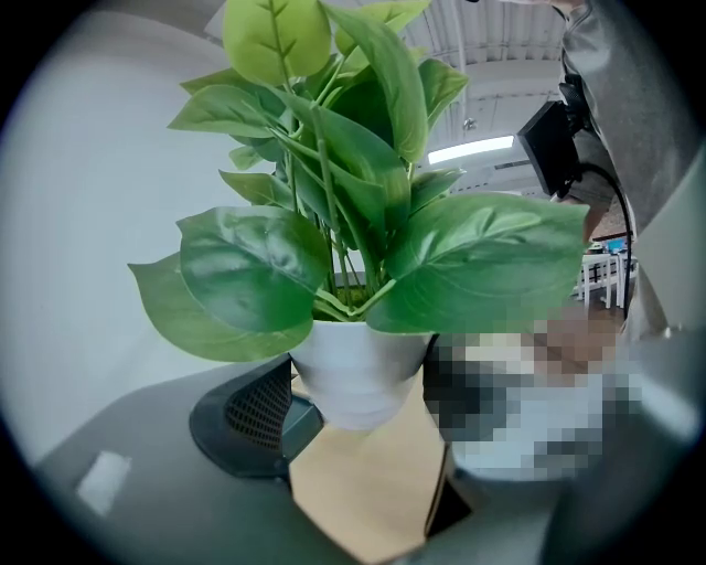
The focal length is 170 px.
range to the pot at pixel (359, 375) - 7.3 cm
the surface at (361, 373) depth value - 7.2 cm
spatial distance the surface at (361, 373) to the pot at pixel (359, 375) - 0.2 cm
